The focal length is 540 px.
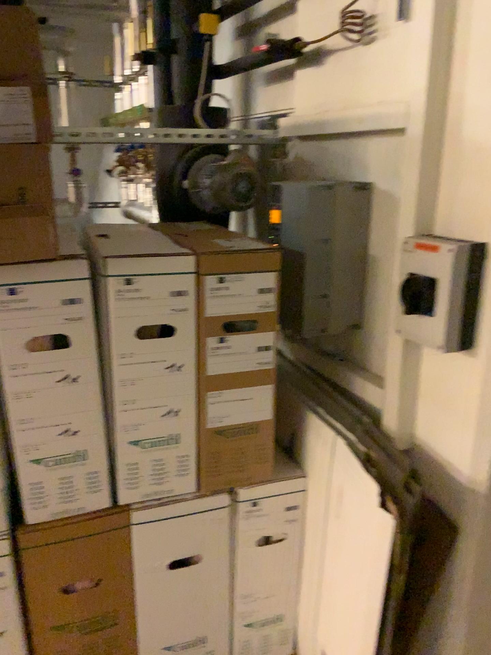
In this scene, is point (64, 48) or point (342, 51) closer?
point (342, 51)

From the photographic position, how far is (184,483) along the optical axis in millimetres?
1383

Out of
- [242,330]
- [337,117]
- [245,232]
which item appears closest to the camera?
[242,330]

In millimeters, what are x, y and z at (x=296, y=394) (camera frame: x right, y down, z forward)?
(150, 212, 1562)

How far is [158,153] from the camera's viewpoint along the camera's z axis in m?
2.93

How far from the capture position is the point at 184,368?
1.30 meters

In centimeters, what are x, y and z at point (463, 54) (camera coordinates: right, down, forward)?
(45, -55, 113)

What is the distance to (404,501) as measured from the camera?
1.16 meters

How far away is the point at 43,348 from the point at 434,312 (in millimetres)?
866

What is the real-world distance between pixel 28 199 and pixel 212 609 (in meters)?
1.18

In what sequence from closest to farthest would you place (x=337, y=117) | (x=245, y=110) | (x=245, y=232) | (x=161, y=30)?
(x=337, y=117), (x=245, y=232), (x=161, y=30), (x=245, y=110)

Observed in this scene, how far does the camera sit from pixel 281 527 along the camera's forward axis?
1493 mm

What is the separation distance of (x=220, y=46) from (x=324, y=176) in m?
0.91

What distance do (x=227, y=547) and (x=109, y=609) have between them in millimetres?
332

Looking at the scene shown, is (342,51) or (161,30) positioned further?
(161,30)

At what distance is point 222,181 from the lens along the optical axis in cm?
173

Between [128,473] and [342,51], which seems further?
[342,51]

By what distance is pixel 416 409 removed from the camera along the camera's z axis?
1.43 metres

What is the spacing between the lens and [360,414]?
154 cm

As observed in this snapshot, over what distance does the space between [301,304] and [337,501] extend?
55 centimetres

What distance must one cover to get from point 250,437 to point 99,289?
21.4 inches

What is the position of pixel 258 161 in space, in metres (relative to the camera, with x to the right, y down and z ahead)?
(0.04, -0.50, 1.70)

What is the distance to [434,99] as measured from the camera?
1.19m
